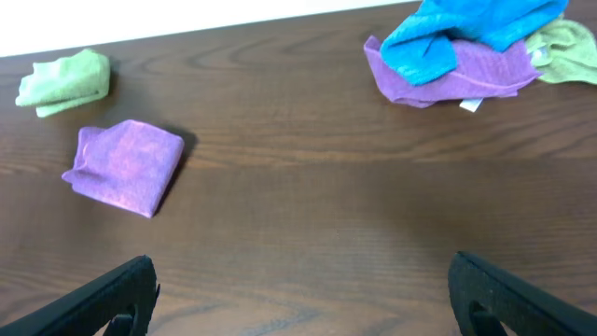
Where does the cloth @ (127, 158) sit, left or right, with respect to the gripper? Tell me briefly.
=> Left, no doubt.
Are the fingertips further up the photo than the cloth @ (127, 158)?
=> No.
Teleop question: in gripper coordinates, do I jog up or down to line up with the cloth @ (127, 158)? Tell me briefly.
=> Move the gripper down.
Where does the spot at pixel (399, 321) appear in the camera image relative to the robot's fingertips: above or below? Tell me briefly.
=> The spot at pixel (399, 321) appears below the robot's fingertips in the camera image.
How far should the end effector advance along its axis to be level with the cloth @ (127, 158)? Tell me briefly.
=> That'd be 12.4 inches.
